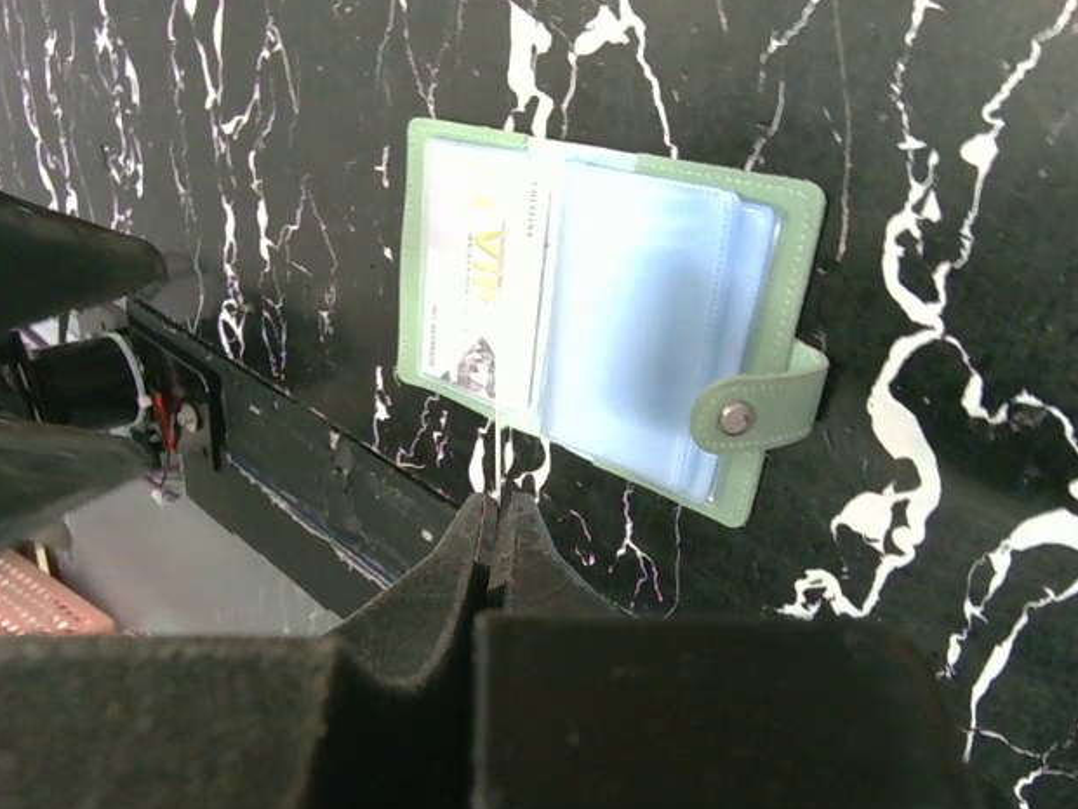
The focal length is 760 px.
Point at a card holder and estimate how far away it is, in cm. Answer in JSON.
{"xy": [605, 265], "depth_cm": 23.6}
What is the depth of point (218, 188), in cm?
39.3
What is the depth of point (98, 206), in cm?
50.1
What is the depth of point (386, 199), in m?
0.309
